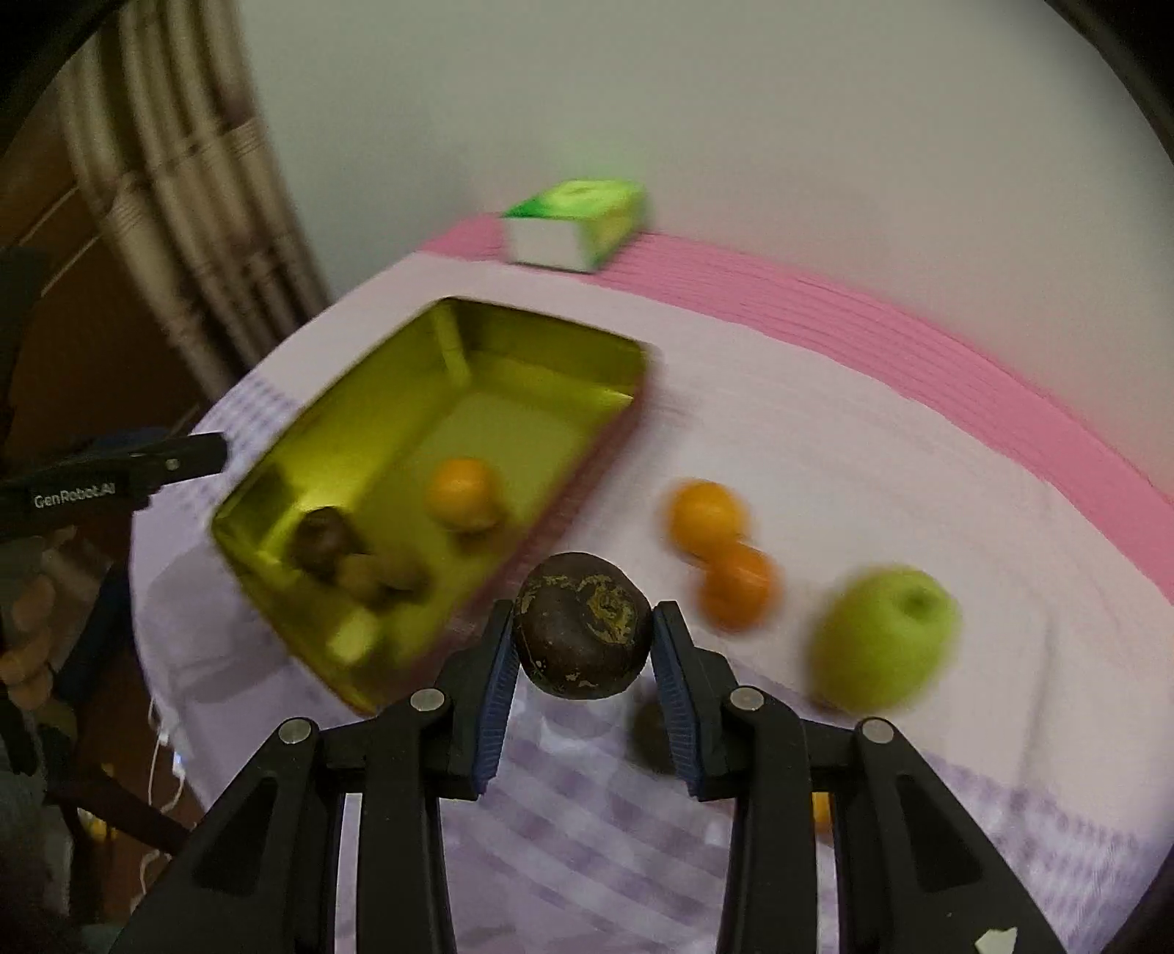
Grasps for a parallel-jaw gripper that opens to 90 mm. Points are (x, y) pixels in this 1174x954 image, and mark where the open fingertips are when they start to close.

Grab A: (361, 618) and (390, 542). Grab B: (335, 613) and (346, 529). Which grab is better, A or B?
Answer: A

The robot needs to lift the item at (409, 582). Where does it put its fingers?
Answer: [[338, 598], [435, 561]]

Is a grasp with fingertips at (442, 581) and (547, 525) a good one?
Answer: No

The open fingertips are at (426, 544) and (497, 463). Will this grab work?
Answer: Yes

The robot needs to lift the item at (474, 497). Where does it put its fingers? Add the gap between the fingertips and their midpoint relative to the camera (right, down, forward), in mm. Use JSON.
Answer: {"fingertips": [[422, 534], [520, 483]], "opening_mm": 60, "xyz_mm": [-59, 6, 235]}

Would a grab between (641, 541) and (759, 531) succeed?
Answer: Yes

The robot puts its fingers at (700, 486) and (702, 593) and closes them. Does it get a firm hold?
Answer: No

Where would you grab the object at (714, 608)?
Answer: [[660, 579], [768, 549]]

